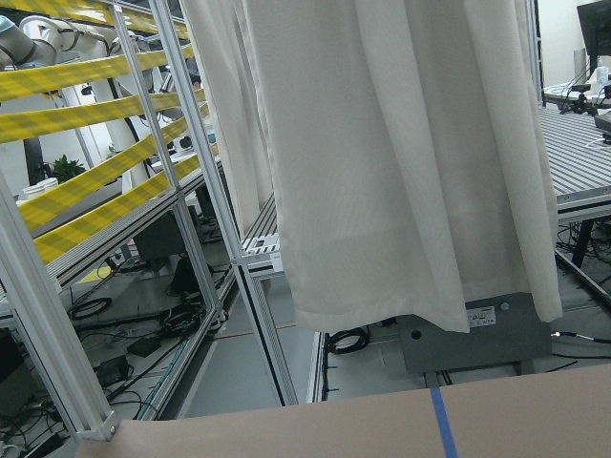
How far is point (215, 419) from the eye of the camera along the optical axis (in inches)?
20.14

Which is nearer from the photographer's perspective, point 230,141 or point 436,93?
point 436,93

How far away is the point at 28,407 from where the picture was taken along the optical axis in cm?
184.8

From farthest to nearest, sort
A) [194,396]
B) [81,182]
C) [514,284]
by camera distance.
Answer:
1. [194,396]
2. [81,182]
3. [514,284]

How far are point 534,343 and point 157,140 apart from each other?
5.939 ft

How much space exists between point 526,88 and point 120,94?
1.83 meters

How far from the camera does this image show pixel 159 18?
895 mm

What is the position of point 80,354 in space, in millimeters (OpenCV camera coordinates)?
(-251, 138, 495)

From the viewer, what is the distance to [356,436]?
440 mm

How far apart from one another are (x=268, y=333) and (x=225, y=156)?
0.49 metres

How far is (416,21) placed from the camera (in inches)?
34.86

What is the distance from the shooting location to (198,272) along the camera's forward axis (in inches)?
94.64

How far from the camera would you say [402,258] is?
105.8cm

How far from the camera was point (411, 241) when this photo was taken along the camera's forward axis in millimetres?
1032

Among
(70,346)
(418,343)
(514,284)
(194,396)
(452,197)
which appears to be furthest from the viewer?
(194,396)

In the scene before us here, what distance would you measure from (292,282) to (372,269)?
0.20 meters

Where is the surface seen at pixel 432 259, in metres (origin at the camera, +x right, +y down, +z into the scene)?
(0.276, 0.061, 0.961)

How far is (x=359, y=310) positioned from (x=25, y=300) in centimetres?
78.0

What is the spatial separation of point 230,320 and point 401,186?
5.735 feet

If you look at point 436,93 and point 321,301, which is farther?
point 321,301

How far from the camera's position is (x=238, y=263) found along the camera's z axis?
1.10m

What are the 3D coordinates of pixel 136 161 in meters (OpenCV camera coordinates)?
(-0.758, -0.312, 1.993)
